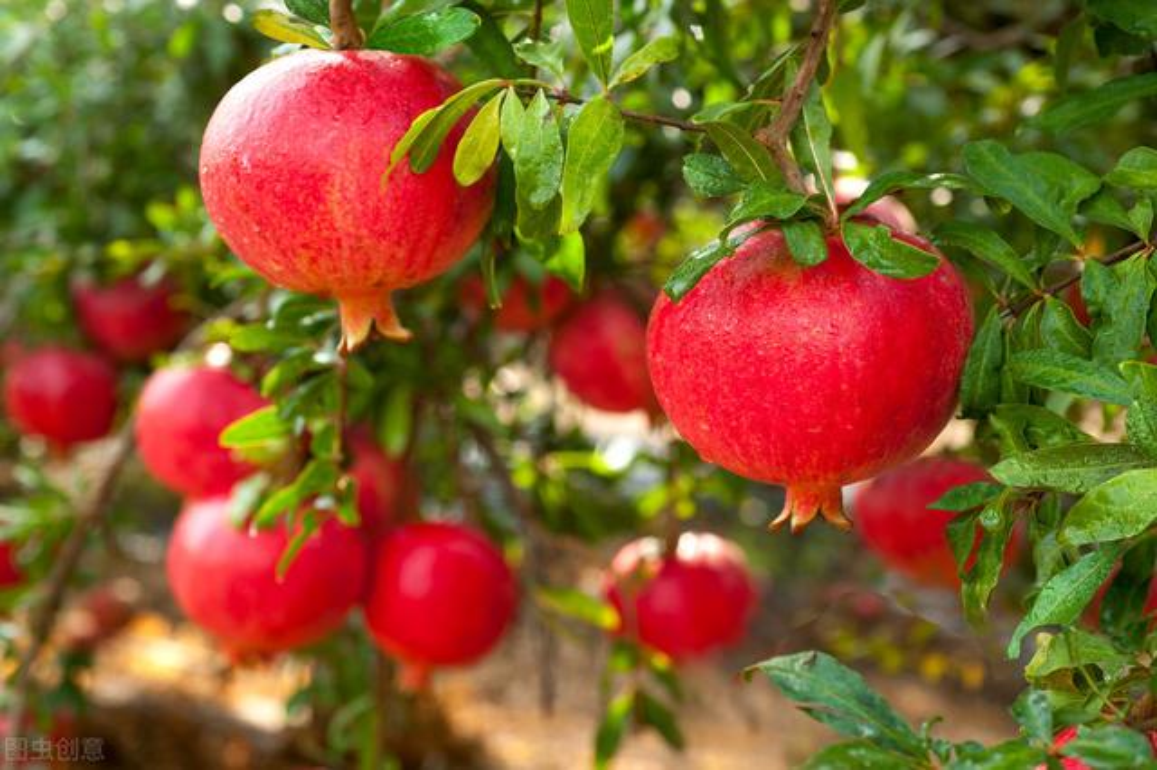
Would a 3 centimetres slot accommodate the green leaf at x=841, y=700 widthwise? Answer: Yes.
the red pomegranate at x=810, y=367 how wide Answer: 8.9 centimetres.
what's the real distance the red pomegranate at x=810, y=367 to the green leaf at x=841, y=700 Answer: 9.3 centimetres.
If I'm looking through this camera, how far away is the green leaf at x=841, y=700? Answer: 54.7 centimetres.
